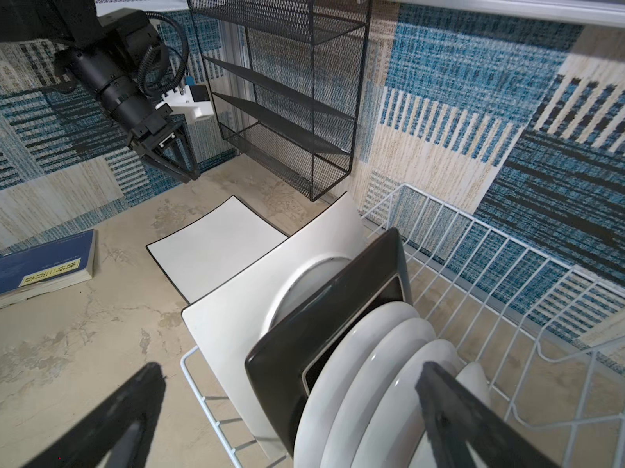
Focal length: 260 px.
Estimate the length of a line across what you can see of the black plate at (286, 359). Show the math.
Real size ≈ 19.5 cm
Edges: (264, 411), (400, 239)
Apparent size = √((400 − 264)² + (411 − 239)²) = 219 px
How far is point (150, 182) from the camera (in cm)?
70.5
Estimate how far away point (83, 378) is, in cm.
37.7
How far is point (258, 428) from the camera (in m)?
0.255
